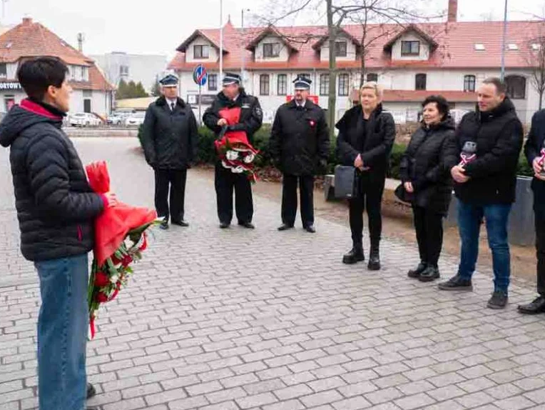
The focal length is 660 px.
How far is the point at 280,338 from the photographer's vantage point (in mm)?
4963

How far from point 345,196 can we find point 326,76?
42463 millimetres

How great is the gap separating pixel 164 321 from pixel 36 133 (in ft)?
8.18

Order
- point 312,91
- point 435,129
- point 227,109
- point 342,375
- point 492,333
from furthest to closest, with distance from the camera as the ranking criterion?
1. point 312,91
2. point 227,109
3. point 435,129
4. point 492,333
5. point 342,375

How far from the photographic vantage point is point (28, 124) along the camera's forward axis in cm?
325

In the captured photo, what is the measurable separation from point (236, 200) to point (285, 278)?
291 cm

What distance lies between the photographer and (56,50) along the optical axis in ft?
199

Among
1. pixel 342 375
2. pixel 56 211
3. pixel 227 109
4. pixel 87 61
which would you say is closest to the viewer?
pixel 56 211

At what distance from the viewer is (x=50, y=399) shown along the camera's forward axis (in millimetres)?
3513

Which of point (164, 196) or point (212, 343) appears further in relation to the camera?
point (164, 196)

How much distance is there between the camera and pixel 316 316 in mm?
5464

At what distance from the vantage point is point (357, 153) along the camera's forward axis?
7065 millimetres

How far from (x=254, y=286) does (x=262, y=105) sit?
46439mm

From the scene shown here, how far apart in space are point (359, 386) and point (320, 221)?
588 cm

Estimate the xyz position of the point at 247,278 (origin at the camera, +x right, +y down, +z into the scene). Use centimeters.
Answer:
(-25, 74, 664)

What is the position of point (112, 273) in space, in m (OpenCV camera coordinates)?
(-0.87, 0.38, 3.63)

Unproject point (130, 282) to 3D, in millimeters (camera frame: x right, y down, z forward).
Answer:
(-1375, 754, 6476)

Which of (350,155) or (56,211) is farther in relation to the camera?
(350,155)

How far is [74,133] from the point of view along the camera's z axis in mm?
41197

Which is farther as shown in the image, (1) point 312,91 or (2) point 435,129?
(1) point 312,91

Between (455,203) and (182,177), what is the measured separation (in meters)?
3.86

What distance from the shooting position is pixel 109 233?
11.3 feet

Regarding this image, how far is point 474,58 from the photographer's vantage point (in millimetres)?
47435
